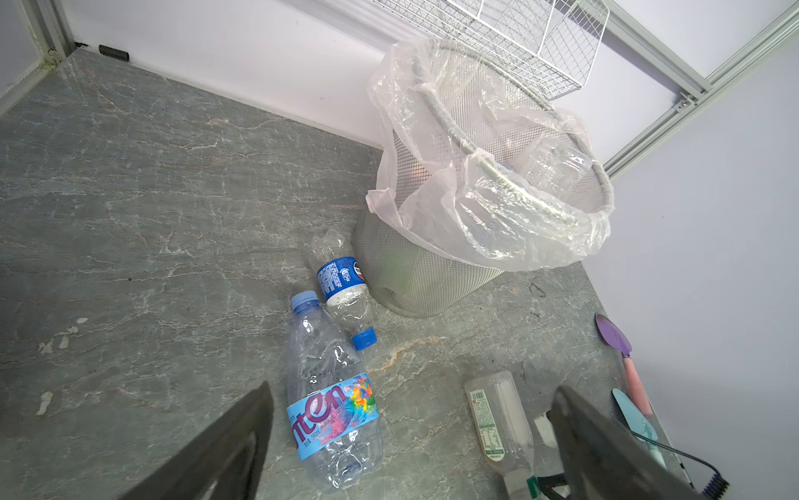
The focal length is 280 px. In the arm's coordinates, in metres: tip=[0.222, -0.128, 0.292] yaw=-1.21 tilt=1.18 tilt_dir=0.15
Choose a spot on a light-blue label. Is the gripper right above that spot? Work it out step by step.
Light-blue label: at (326, 415)
Spot straight below the gripper: (280, 461)
Error right in the picture ≈ 0.030 m
Error up in the picture ≈ 0.034 m
Picture right, in the arm's axes = (cos(yaw), sin(yaw)) = (cos(-1.21), sin(-1.21)) = (0.353, -0.936)
Picture up, in the arm's axes = (-sin(yaw), cos(yaw)) = (0.936, 0.353)
Move = error right × picture right + error up × picture up = 0.030 × (0.353, -0.936) + 0.034 × (0.936, 0.353) = (0.042, -0.016) m
Goal = tip + move = (0.222, -0.128) + (0.042, -0.016) = (0.264, -0.144) m
Distance to move = √(0.042² + (-0.016)²) = 0.045 m
Lined up (within 0.02 m)? 0.045 ≥ 0.02, so no
